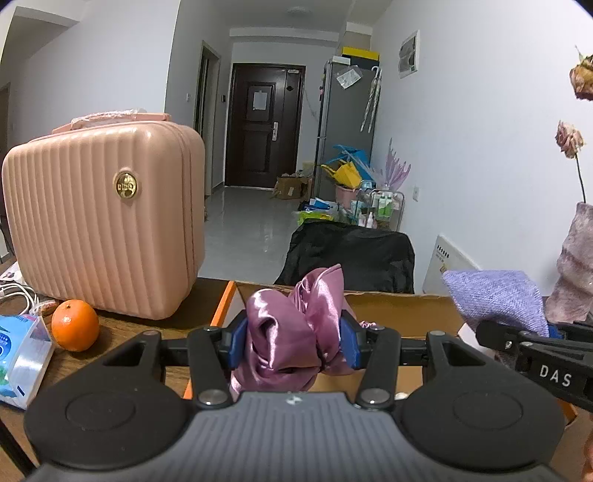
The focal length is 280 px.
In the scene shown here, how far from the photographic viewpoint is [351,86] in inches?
94.08

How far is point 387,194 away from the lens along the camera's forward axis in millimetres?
1740

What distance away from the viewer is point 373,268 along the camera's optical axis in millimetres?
1073

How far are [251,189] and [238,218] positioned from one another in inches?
59.78

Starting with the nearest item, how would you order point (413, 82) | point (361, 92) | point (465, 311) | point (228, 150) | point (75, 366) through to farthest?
point (465, 311), point (75, 366), point (413, 82), point (361, 92), point (228, 150)

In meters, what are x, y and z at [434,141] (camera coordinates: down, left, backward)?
(-0.613, -0.799, -1.359)

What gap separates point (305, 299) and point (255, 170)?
455.9 centimetres

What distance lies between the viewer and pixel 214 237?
261.1 centimetres

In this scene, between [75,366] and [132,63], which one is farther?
[132,63]

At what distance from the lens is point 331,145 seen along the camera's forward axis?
263.1 cm

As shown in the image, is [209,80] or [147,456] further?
[209,80]

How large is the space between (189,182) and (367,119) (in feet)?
8.83

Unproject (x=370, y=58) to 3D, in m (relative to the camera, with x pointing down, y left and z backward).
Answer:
(-1.992, -0.790, -2.338)

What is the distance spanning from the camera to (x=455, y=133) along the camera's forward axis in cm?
113.7

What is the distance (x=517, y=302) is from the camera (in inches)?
5.51

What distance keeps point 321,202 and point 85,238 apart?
2.57m

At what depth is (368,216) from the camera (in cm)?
185.5

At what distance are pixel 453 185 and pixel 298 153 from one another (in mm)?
3492

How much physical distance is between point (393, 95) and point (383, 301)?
2293mm

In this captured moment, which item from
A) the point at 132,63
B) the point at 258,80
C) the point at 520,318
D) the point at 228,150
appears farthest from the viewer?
the point at 228,150

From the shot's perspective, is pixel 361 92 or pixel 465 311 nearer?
pixel 465 311

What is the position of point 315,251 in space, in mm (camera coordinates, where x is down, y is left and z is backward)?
(12, -79, -1097)

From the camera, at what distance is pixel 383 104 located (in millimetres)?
2267
